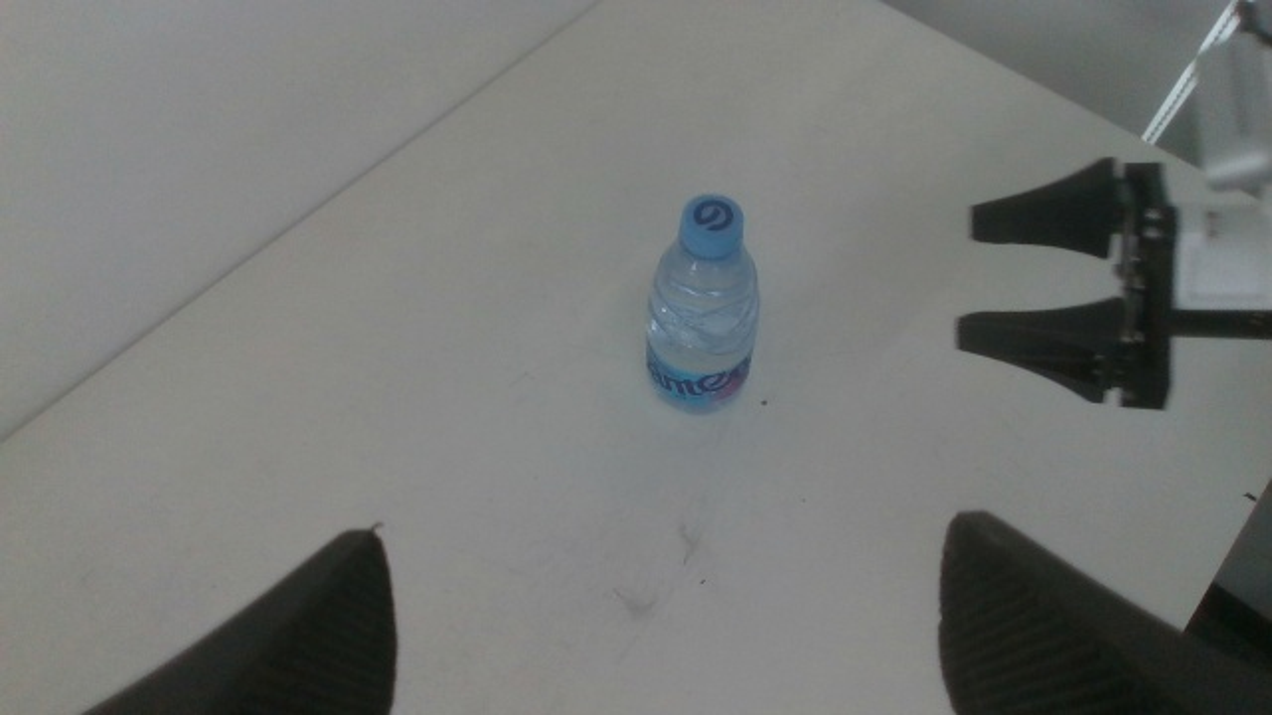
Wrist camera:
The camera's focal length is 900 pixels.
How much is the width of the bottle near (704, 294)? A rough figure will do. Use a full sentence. To grasp the bottle near (704, 294), the gripper must open about 6 centimeters.
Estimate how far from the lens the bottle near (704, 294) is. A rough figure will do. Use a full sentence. The bottle near (704, 294) appears at a camera distance of 47 centimeters.
